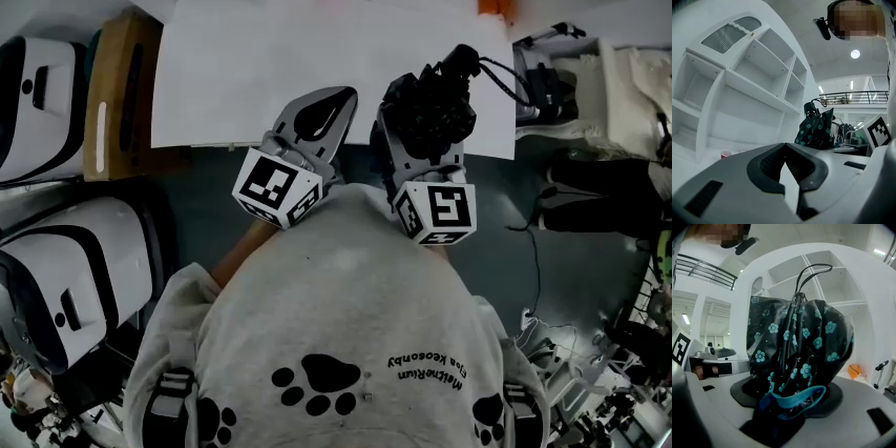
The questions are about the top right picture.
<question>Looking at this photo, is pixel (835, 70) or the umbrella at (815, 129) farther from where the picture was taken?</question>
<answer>Pixel (835, 70).</answer>
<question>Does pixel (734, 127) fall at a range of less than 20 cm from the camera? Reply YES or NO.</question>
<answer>NO.</answer>
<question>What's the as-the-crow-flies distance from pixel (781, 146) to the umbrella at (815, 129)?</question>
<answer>10.8 cm.</answer>
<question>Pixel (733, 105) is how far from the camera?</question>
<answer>52.8 cm.</answer>
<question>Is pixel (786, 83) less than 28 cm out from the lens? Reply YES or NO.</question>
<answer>NO.</answer>
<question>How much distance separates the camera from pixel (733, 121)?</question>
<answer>52.4 cm.</answer>
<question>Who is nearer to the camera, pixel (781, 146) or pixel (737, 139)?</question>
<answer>Pixel (781, 146).</answer>
